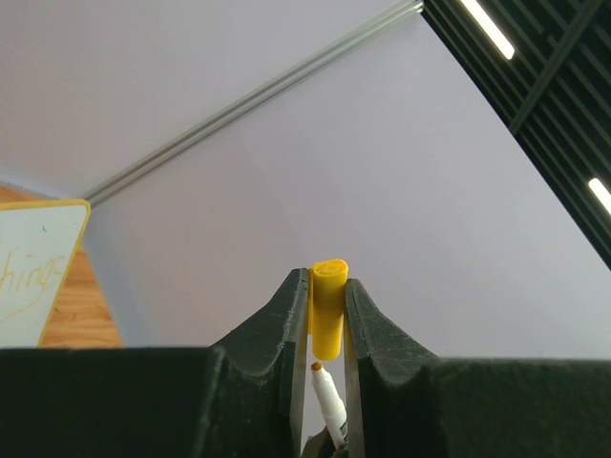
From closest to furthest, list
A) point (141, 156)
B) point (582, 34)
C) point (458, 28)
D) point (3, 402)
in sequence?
point (3, 402) → point (141, 156) → point (582, 34) → point (458, 28)

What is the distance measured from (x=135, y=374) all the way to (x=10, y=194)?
3.135 feet

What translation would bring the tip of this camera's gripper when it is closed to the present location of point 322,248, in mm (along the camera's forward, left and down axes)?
(730, -29, 22)

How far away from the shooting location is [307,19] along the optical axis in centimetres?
85.0

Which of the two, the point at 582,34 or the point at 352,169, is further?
the point at 582,34

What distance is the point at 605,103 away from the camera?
1964 millimetres

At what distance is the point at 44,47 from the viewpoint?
64.0 centimetres

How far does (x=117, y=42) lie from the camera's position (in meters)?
0.693

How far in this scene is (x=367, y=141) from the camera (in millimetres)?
891

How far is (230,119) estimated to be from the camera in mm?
975

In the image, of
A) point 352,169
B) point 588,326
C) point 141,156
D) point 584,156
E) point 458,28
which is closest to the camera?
point 588,326

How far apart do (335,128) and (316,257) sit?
0.288 meters

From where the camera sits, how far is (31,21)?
0.598 meters

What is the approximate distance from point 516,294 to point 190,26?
77.1 cm

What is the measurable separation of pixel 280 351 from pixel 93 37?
0.745 meters

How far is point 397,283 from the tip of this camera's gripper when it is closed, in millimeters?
704

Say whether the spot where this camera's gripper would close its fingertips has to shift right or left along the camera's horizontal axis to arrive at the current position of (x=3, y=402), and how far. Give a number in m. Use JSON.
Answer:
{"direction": "left", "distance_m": 0.031}

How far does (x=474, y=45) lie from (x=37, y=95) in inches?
112.27

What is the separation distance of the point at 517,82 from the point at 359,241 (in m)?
2.274

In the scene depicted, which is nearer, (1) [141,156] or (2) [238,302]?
(2) [238,302]

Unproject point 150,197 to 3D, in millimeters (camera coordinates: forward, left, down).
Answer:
(998, 367, -73)

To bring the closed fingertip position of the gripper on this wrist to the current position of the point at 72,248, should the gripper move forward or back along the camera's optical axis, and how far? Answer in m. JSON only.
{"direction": "forward", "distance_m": 0.396}

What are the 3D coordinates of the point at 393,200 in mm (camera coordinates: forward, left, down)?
(855, -186, -59)

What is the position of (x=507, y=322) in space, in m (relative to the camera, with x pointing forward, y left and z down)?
(0.758, -0.384, 0.177)

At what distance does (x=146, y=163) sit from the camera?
3.264 ft

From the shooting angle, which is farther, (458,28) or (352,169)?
(458,28)

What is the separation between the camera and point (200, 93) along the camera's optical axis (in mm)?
893
